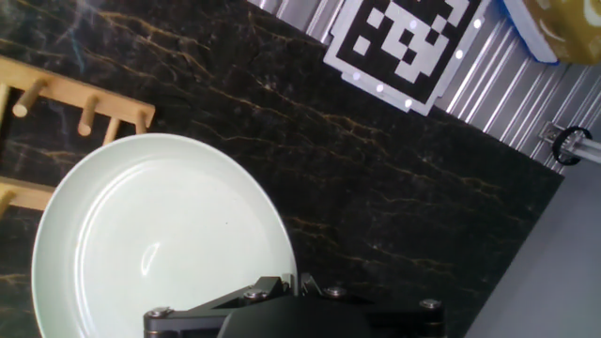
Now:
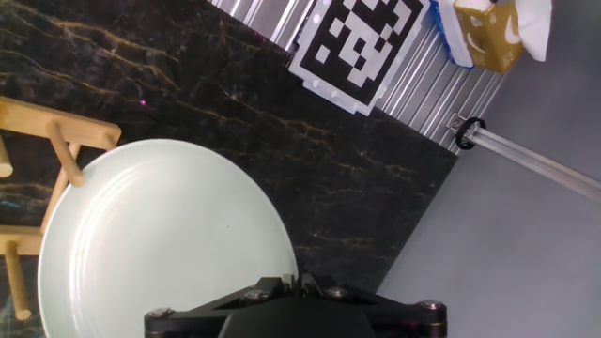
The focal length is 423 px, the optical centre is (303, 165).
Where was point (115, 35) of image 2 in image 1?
[150, 24]
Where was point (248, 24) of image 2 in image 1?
[278, 16]
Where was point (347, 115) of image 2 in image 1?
[401, 114]
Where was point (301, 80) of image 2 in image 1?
[339, 72]
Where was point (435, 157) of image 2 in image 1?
[529, 173]
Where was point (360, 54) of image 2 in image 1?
[408, 47]
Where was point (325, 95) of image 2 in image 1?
[369, 89]
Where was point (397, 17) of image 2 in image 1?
[451, 8]
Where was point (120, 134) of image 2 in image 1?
[154, 113]
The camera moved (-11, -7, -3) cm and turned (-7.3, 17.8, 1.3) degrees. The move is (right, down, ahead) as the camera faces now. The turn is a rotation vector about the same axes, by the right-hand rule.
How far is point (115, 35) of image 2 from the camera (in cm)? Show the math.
Match in image 1: (150, 24)
Lens distortion: small
Without the rotation = (150, 24) rotated by (7.3, -17.8, -1.3) degrees = (-45, -68)
Disparity in x = -45 - 115 = -160 px
Pixels from centre = -45 - 303 = -348 px
Depth = (focal length * move right - pixels from centre * move ahead) / disparity = (423 * (-11) - (-348) * (-3)) / (-160) = (-4653 - 1044) / (-160) = -5697 / (-160) = 35.6 cm
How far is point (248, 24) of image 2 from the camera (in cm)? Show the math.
Match in image 1: (278, 16)
Lens distortion: small
Without the rotation = (278, 16) rotated by (7.3, -17.8, -1.3) degrees = (128, -60)
Disparity in x = 128 - 248 = -120 px
Pixels from centre = 128 - 303 = -175 px
Depth = (focal length * move right - pixels from centre * move ahead) / disparity = (423 * (-11) - (-175) * (-3)) / (-120) = (-4653 - 525) / (-120) = -5178 / (-120) = 43.1 cm
